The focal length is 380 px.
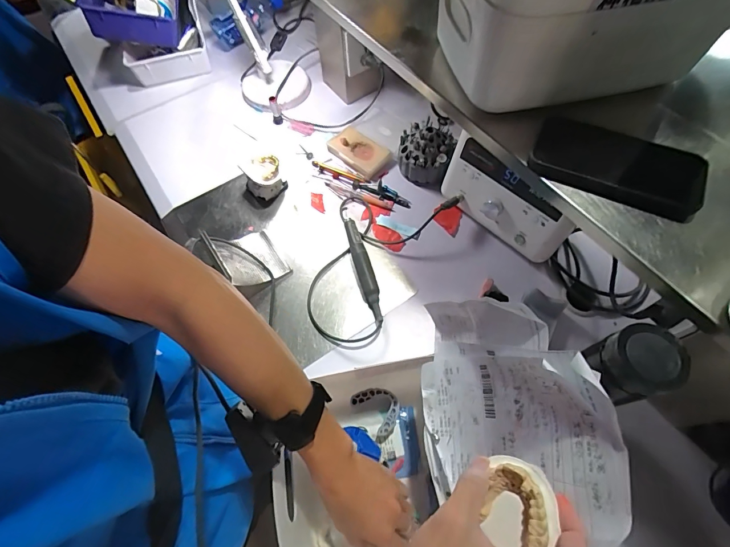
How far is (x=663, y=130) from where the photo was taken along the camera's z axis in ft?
1.418

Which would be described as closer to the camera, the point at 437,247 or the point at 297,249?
the point at 437,247

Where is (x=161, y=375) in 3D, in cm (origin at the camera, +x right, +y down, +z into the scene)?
(-21.2, 10.6, 39.3)

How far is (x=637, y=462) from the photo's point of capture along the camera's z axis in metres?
0.477

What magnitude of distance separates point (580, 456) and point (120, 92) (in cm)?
109.5

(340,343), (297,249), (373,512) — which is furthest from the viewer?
(297,249)

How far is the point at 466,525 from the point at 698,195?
0.368 metres

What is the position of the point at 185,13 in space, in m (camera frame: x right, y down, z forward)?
(-0.381, -0.550, 0.795)

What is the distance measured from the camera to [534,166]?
40.5 centimetres

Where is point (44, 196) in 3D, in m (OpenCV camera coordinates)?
(-0.183, -0.044, 0.214)

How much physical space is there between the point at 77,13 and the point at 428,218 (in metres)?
1.136

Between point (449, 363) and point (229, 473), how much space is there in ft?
0.924

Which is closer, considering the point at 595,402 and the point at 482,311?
the point at 595,402

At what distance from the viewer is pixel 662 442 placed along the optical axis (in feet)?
1.599

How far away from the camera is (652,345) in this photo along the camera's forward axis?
0.339 meters

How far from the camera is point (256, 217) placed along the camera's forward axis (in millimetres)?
693

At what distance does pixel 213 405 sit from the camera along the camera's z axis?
46.7cm

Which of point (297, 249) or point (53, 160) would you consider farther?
point (297, 249)

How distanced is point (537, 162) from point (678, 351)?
22.1 centimetres

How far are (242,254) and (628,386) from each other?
542mm

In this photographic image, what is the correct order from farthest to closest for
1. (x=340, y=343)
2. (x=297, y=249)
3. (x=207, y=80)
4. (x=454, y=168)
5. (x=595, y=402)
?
1. (x=207, y=80)
2. (x=297, y=249)
3. (x=454, y=168)
4. (x=340, y=343)
5. (x=595, y=402)

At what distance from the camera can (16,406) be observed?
16.1cm

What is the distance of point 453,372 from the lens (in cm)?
42.1
